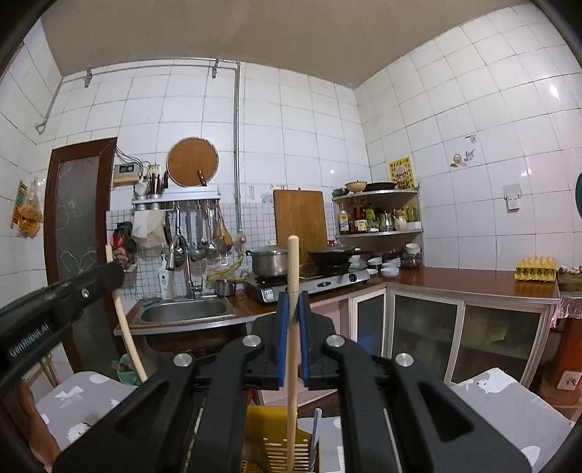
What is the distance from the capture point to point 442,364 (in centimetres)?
93.0

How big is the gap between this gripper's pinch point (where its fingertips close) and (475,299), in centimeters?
113.2

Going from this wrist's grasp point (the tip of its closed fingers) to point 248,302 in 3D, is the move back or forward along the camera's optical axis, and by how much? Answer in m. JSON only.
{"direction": "forward", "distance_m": 1.032}

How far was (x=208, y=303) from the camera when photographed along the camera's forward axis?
1.166m

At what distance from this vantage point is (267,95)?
5.425 feet

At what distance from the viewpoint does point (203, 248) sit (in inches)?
52.27

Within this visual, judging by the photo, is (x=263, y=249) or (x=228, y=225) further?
(x=228, y=225)

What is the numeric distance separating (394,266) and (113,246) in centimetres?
199.3

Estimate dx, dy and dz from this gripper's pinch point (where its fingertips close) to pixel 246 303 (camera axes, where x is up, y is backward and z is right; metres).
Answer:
(-0.309, -1.019, -0.241)

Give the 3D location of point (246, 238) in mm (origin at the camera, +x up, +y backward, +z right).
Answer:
(5, -1452, -299)

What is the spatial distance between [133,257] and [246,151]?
1.098 m

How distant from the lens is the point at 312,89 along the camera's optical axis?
6.140ft

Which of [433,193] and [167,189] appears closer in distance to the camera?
[167,189]

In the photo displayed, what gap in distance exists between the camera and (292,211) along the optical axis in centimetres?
169.4

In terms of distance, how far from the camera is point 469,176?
47.29 inches

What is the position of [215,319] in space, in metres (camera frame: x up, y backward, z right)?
(-0.354, -0.900, -0.334)

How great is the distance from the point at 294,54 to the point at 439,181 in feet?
5.482

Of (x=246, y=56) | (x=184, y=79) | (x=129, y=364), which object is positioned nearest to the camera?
(x=129, y=364)

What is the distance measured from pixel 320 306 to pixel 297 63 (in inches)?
82.90

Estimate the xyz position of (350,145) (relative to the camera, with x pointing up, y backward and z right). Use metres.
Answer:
(0.924, -2.037, 0.586)

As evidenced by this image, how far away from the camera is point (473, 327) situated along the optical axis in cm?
80.7

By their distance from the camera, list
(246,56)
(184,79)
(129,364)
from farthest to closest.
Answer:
(246,56)
(184,79)
(129,364)

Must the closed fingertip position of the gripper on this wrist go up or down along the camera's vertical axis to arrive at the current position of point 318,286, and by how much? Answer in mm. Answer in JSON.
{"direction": "down", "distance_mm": 223}

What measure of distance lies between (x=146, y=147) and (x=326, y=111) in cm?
164.9

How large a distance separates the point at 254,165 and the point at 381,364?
1662 mm

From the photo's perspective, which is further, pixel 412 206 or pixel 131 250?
pixel 412 206

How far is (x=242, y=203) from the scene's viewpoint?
1.538 m
